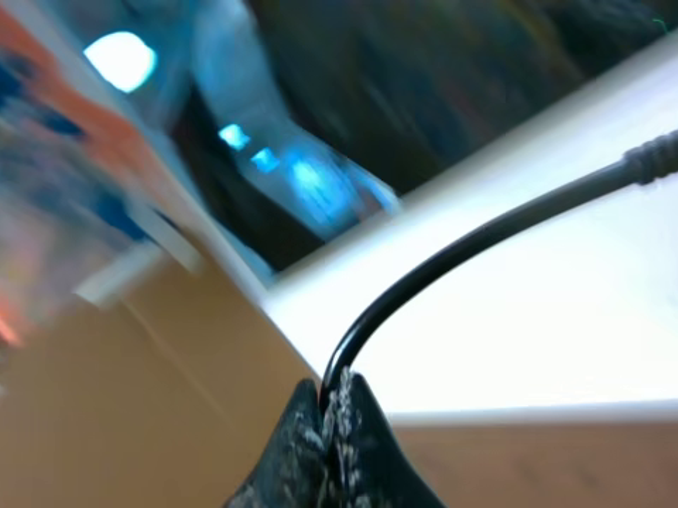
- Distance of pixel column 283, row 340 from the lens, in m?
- It's 1.099 m away.
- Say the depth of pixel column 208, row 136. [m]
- Roughly 1.085 m from the viewpoint.
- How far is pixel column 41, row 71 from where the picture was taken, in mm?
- Somewhere near 993 mm.
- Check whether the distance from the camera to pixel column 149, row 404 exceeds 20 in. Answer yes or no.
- Yes
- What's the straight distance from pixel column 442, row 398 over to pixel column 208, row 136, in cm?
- The distance is about 78.1 cm.
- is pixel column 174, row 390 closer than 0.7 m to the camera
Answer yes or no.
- No
